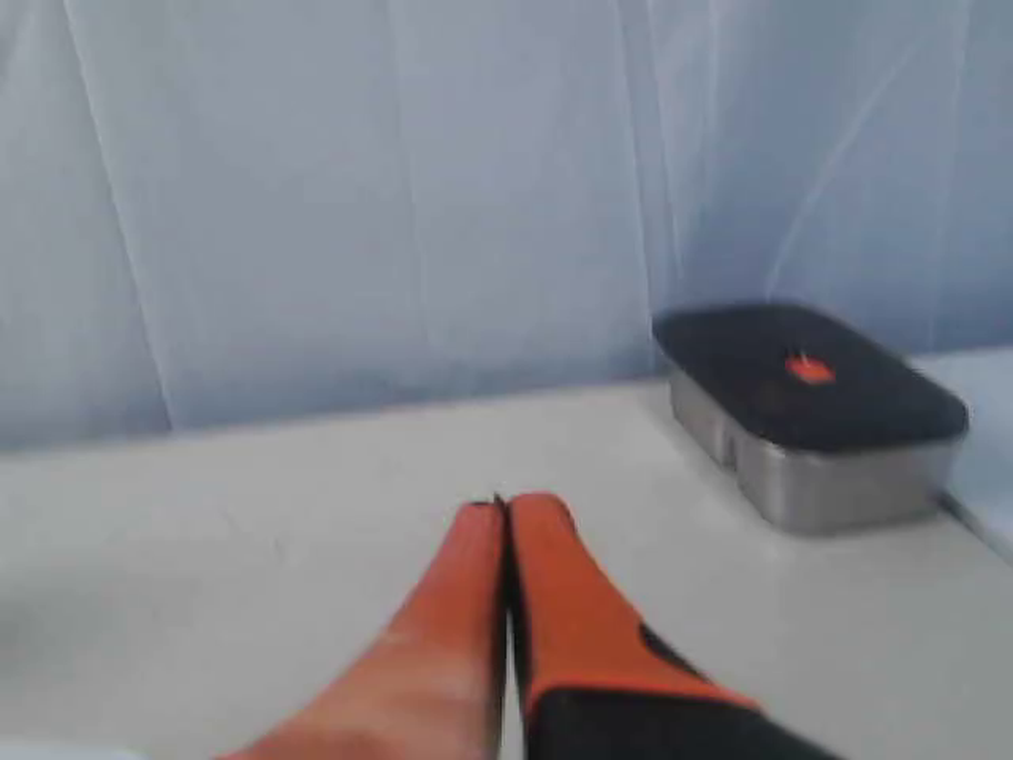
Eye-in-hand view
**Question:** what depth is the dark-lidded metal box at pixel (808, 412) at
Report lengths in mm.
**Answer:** That's 510 mm.

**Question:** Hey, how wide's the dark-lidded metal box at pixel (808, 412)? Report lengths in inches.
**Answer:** Close to 9.9 in.

